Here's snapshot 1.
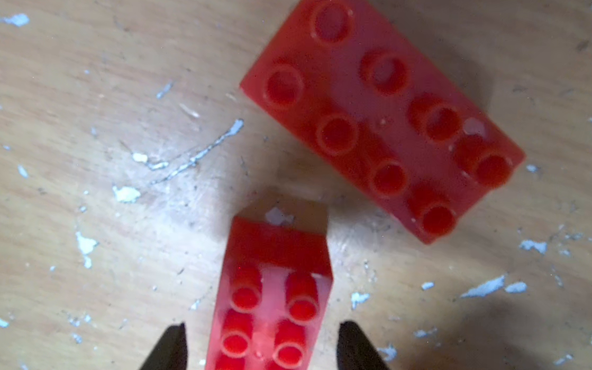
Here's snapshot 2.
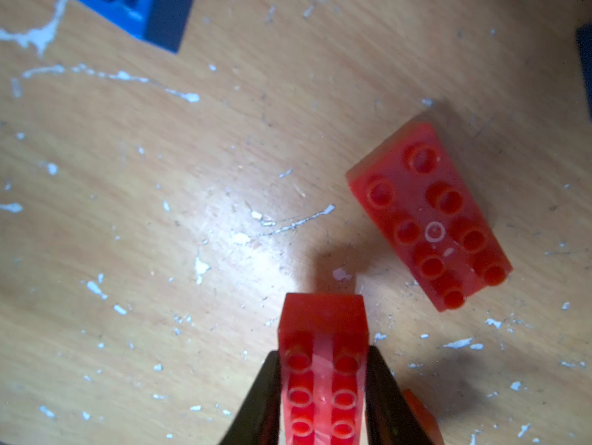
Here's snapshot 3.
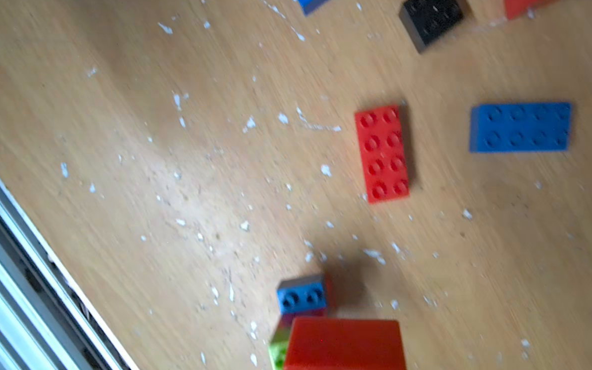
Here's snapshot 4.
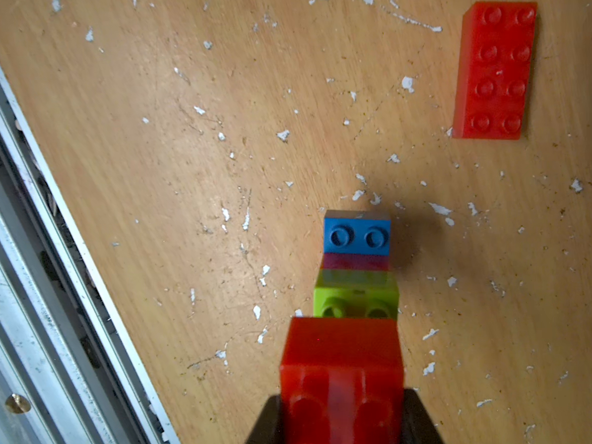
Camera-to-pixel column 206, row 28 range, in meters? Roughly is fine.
0.20
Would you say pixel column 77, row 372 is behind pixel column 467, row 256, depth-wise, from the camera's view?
yes
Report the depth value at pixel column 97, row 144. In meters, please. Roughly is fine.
0.23
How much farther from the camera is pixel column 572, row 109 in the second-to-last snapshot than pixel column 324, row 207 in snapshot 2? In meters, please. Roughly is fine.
0.11
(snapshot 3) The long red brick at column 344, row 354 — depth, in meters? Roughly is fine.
0.08
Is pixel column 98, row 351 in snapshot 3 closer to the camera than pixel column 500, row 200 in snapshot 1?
no
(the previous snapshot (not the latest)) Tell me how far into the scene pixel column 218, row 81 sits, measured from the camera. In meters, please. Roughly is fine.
0.27
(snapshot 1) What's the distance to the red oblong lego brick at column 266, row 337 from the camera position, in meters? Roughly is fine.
0.11
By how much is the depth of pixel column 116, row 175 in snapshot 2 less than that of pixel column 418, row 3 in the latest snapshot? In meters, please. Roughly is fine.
0.07
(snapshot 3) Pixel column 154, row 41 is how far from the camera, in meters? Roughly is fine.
0.28
